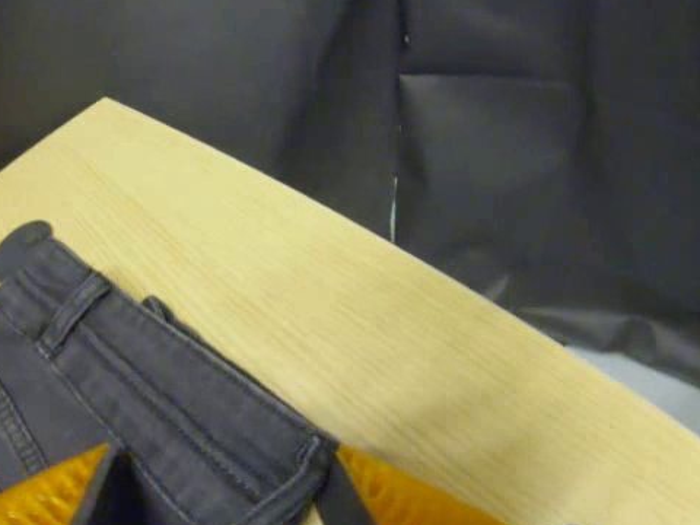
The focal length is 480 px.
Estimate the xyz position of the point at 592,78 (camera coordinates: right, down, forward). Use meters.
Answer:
(0.338, -0.261, 0.513)

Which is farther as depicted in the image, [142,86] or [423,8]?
[423,8]

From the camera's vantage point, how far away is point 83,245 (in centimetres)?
22.0

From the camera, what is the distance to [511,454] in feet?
0.449

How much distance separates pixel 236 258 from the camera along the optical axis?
0.205m

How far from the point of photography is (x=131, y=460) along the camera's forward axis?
0.132m

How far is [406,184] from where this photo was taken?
0.738m

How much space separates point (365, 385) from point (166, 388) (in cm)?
7.0

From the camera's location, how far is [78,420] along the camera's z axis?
14.1 centimetres

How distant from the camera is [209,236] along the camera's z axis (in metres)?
0.216

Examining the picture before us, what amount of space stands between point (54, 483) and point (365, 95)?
0.580m

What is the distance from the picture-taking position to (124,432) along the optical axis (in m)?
0.139

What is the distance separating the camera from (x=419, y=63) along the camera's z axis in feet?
1.897

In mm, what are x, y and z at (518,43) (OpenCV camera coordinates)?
(236, -306, 515)

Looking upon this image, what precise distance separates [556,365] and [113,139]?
0.312 metres

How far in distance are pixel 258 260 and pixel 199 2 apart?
33.0 centimetres

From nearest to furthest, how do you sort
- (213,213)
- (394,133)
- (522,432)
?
(522,432) → (213,213) → (394,133)

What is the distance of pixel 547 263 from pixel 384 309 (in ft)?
2.234

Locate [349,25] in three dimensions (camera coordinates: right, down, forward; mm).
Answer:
(18, -313, 492)

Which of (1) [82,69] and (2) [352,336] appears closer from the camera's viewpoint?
(2) [352,336]

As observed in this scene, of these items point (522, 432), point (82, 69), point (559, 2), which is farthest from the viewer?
point (559, 2)

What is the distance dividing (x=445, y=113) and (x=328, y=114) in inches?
7.19

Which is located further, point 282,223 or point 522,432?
point 282,223
